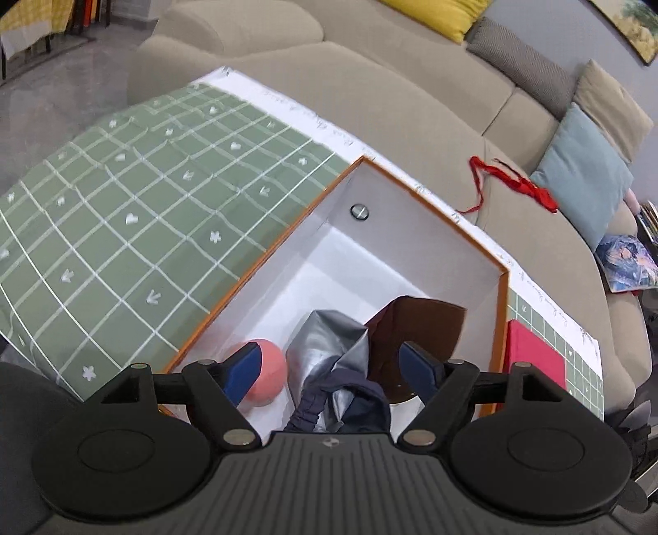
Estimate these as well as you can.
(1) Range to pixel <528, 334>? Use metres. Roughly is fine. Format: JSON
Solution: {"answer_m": 0.26}
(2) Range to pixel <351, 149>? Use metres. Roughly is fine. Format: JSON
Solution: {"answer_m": 0.50}
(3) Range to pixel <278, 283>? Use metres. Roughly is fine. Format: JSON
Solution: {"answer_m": 0.31}
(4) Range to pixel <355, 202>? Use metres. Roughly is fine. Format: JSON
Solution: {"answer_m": 0.34}
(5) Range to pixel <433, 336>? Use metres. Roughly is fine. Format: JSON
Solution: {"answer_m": 0.23}
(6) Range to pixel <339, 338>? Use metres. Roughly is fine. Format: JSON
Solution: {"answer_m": 0.27}
